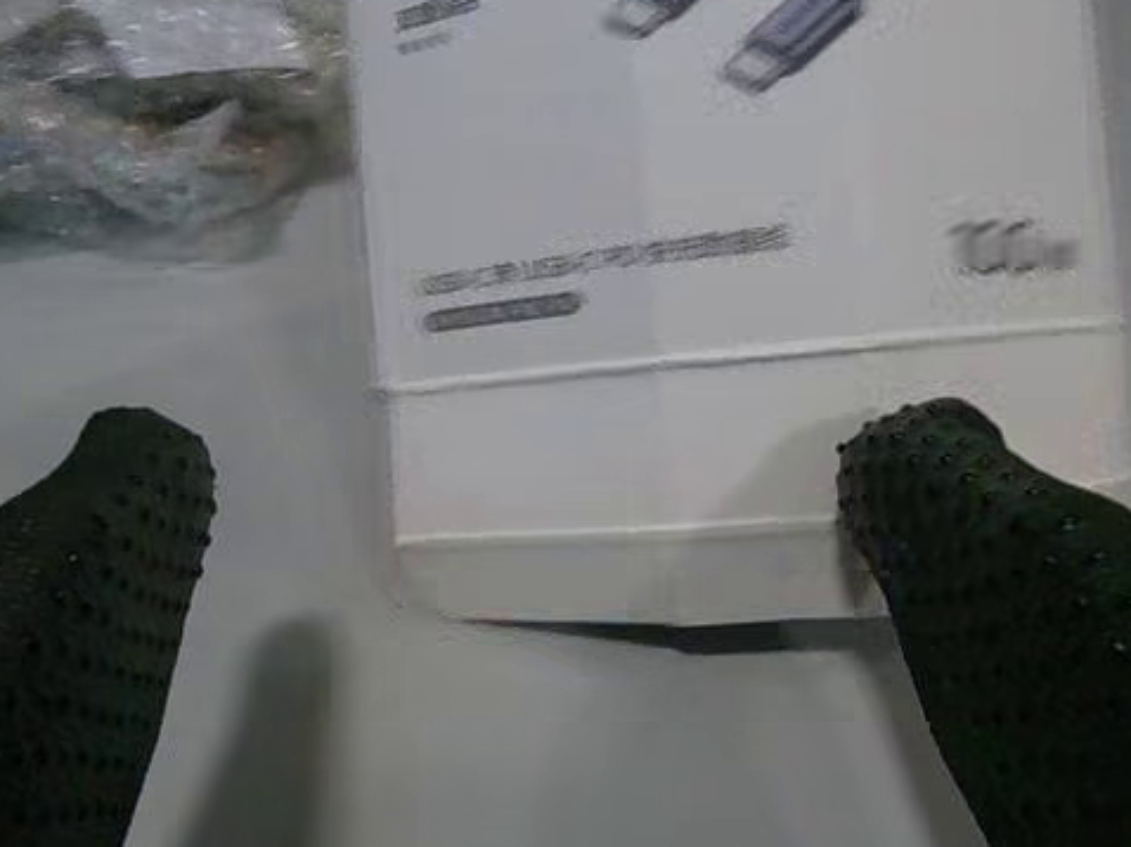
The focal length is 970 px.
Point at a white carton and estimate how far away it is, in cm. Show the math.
Position in the image: (656, 275)
Edge pixels: (370, 238), (1103, 176)
Span in the image = √((1103 - 370)² + (238 - 176)²) = 736 px
True span ≈ 9.3 cm
Depth = focal length × true span / span in the image = 970 × 9.3 / 736 = 12.3 cm
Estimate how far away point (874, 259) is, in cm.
11.1
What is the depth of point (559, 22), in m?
0.116
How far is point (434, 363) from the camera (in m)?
0.126
